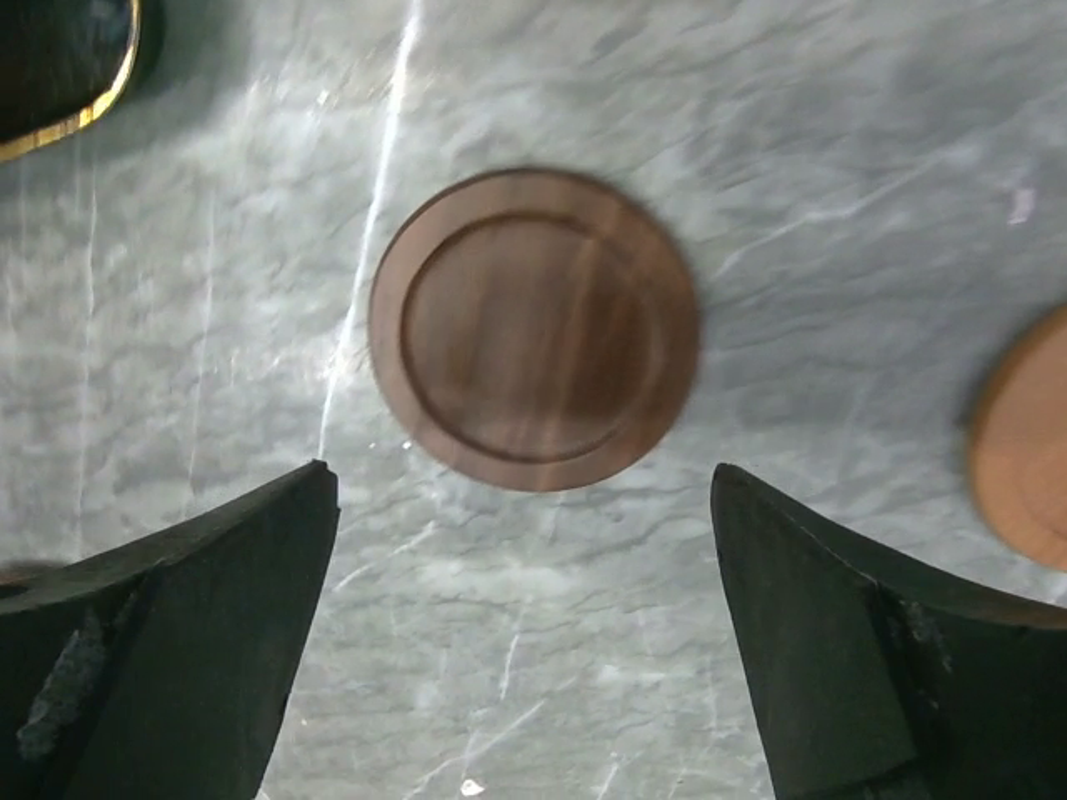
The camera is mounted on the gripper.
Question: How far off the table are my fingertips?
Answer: around 4.3 centimeters

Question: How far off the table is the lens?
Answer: around 17.3 centimeters

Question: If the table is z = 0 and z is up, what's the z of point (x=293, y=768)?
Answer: around 0.0 centimeters

